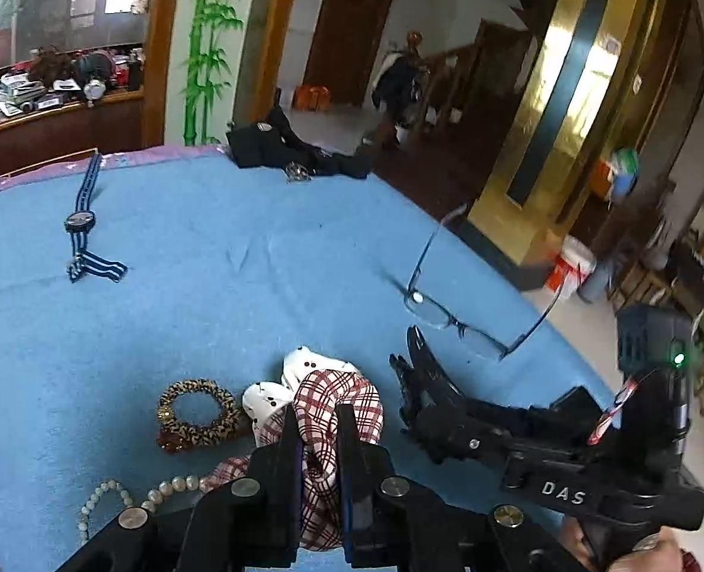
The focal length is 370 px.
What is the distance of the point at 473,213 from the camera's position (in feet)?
6.96

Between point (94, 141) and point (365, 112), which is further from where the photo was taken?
point (365, 112)

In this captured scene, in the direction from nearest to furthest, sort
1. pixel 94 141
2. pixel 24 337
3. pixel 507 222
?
pixel 24 337
pixel 94 141
pixel 507 222

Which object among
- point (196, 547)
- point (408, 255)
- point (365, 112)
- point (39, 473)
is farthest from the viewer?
point (365, 112)

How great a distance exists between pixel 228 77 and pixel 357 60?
4179 millimetres

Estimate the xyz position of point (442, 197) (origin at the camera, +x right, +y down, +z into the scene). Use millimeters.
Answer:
(650, -636, 2526)

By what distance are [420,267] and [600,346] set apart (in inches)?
84.31

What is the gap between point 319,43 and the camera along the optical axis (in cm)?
379.4

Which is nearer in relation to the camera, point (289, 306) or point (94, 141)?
point (289, 306)

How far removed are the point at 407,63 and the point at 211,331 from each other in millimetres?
2838

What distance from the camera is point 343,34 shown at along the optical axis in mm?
3854

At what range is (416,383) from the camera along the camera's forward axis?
0.21 metres

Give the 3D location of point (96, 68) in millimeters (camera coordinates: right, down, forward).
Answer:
(-503, -469, 517)

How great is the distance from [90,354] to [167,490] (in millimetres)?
137

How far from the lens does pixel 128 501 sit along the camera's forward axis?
168 mm

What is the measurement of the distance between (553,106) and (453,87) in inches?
63.94

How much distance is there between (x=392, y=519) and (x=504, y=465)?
0.376 ft

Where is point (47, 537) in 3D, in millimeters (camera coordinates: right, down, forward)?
(-187, 152, 125)

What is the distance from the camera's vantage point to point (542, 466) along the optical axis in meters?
0.13

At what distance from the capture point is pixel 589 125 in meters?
1.39

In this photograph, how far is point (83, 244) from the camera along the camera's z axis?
32.6 centimetres

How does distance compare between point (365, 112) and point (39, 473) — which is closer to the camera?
point (39, 473)

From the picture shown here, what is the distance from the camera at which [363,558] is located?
0.200 ft
